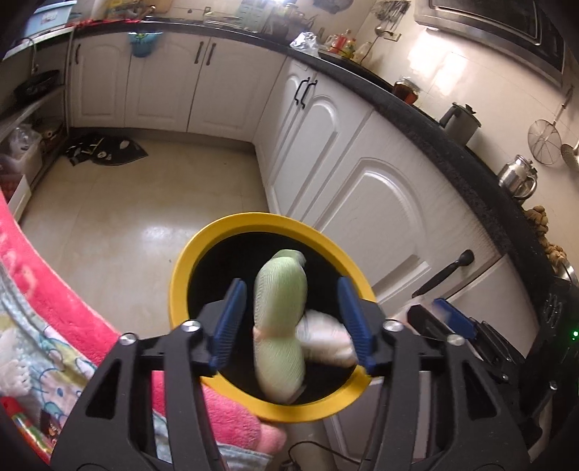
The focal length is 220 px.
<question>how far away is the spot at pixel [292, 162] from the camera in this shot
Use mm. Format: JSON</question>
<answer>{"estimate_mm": 781}</answer>
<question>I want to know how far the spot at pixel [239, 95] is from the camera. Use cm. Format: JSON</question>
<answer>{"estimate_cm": 103.6}</answer>
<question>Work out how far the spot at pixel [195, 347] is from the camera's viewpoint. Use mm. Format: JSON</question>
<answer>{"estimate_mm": 70}</answer>
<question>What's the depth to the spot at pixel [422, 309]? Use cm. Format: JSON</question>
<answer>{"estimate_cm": 14.6}</answer>
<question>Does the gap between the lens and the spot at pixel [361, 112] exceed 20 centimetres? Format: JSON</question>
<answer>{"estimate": true}</answer>
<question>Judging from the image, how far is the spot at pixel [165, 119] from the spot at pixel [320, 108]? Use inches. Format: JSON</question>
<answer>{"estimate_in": 36.6}</answer>
